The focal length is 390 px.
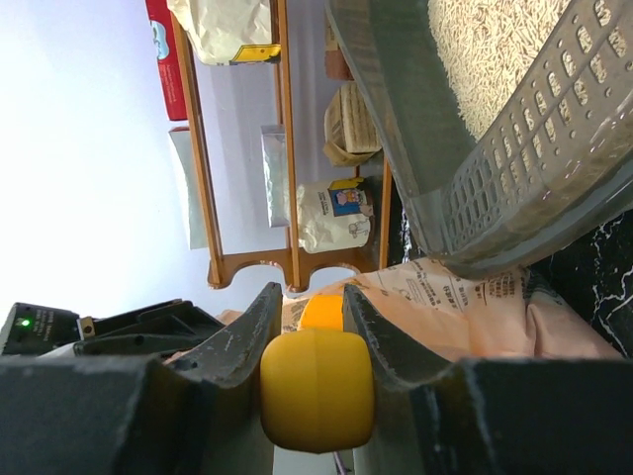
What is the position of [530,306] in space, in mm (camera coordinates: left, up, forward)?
(-141, -43, 258)

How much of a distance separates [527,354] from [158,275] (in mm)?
773

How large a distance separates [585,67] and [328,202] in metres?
0.484

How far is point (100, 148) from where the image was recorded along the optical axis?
0.711 meters

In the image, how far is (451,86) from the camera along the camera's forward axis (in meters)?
0.369

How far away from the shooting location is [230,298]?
90.0 cm

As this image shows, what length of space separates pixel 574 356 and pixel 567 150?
0.486 feet

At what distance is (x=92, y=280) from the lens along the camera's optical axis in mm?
829

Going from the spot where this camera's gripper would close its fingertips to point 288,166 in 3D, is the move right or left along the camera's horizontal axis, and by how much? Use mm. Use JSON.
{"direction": "left", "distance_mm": 45}

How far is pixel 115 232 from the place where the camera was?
2.582ft

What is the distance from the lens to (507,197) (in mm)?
200

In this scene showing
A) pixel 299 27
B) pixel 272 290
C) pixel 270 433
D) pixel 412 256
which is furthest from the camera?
pixel 299 27

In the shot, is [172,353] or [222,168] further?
[222,168]

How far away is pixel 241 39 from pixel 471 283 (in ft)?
1.397

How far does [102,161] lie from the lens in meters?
0.721

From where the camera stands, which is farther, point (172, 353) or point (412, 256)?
point (412, 256)

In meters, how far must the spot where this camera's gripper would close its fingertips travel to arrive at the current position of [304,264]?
0.526

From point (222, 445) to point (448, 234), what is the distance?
0.757 feet

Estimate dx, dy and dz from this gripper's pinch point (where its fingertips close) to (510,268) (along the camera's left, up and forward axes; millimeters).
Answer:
(-111, 4, 73)

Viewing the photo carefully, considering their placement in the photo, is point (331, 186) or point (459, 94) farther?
point (331, 186)

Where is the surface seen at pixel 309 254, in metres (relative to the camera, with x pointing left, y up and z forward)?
(0.020, -0.023, 0.682)

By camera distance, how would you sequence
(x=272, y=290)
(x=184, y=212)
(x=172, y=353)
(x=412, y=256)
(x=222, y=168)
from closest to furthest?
(x=272, y=290) < (x=172, y=353) < (x=412, y=256) < (x=184, y=212) < (x=222, y=168)

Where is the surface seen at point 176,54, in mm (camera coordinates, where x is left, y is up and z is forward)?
(199, 258, 531)

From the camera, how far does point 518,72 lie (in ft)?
0.845

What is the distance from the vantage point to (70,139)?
695mm

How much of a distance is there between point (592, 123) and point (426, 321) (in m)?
0.155

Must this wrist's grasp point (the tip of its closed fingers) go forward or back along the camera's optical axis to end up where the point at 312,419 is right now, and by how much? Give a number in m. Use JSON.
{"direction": "back", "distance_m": 0.077}
